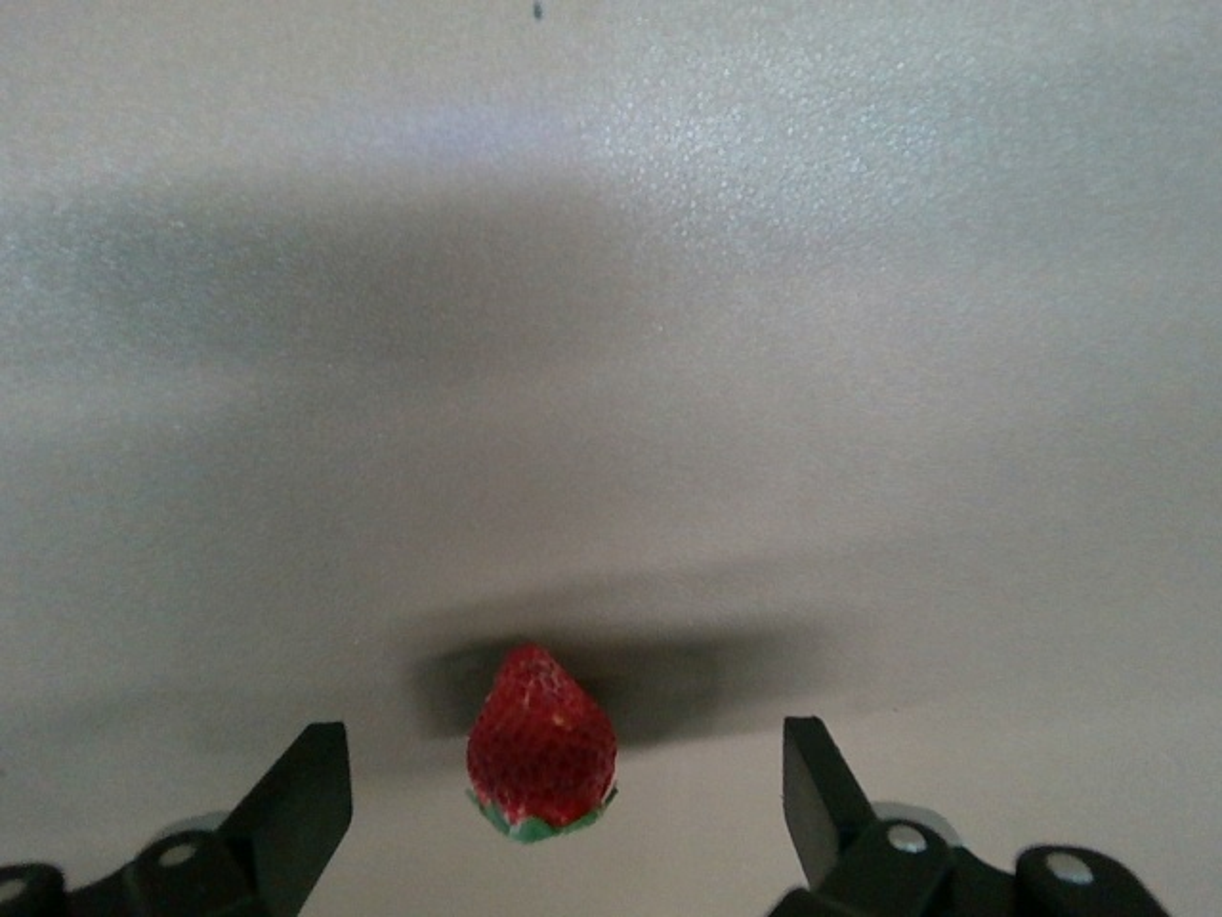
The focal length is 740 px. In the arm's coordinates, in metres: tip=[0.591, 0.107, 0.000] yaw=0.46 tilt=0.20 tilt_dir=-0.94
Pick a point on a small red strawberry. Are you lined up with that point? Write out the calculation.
Small red strawberry: at (541, 746)
Spot straight below the gripper: (567, 730)
Gap right in the picture ≈ -0.005 m
Gap up in the picture ≈ 0.009 m, ignoring height (the point only appears below the landing spot because of the viewpoint)
Picture right, in the arm's axes = (cos(yaw), sin(yaw)) = (cos(0.46), sin(0.46)) = (0.896, 0.444)
Picture up, in the arm's axes = (-sin(yaw), cos(yaw)) = (-0.444, 0.896)
Move = gap right · picture right + gap up · picture up = -0.005 · (0.896, 0.444) + 0.009 · (-0.444, 0.896) = (-0.008, 0.006) m
New position = tip + move = (0.591, 0.107) + (-0.008, 0.006) = (0.583, 0.113) m
Length of the move = √((-0.008)² + 0.006²) = 0.010 m
Lined up (within 0.02 m)? 0.010 < 0.02, so yes
